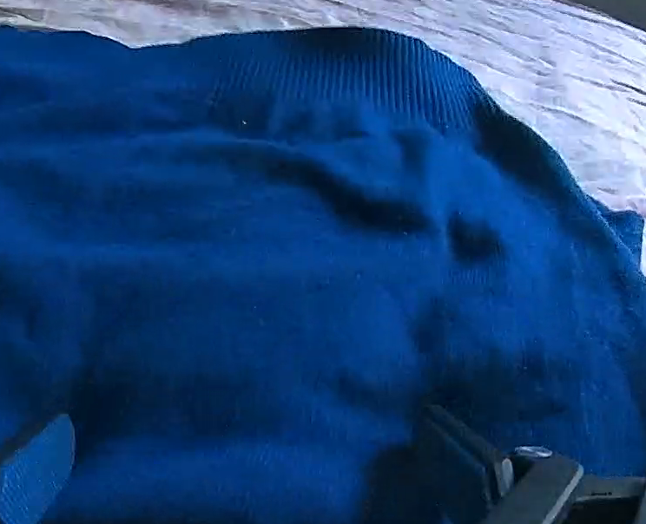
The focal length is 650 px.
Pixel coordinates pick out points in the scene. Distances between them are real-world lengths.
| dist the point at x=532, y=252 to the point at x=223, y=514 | 13.7 centimetres. |
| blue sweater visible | YES. |
